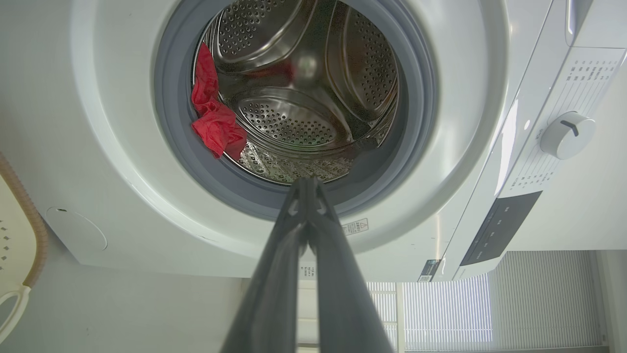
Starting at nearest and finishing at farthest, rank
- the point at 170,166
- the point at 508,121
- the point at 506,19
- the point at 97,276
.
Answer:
1. the point at 506,19
2. the point at 508,121
3. the point at 170,166
4. the point at 97,276

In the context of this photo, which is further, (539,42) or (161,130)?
(161,130)

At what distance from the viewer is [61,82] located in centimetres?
27.2

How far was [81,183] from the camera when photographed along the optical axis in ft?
1.165

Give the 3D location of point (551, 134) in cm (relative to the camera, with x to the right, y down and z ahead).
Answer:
(28.9, -4.4, 28.0)

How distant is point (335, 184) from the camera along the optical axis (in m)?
0.433

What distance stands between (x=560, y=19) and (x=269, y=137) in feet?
2.186

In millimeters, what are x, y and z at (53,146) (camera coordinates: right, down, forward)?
(-357, -34, 321)

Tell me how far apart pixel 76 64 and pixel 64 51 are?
0.016 m

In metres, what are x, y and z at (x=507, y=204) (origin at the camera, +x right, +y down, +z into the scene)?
(0.293, 0.051, 0.354)

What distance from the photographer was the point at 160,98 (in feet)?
0.976

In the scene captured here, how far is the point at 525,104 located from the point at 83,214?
65.6 cm

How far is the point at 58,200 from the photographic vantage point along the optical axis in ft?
1.242

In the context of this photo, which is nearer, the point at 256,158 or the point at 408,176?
the point at 408,176

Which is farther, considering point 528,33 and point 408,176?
point 408,176

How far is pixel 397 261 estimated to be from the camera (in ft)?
1.362

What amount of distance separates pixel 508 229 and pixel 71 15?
64.2 centimetres

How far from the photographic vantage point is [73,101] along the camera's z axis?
284mm

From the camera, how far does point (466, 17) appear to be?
0.240 metres

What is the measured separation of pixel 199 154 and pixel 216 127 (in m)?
0.064

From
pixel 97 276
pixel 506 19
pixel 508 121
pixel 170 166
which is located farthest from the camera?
pixel 97 276

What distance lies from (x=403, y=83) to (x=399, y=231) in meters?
0.227

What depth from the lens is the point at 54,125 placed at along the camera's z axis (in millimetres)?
304
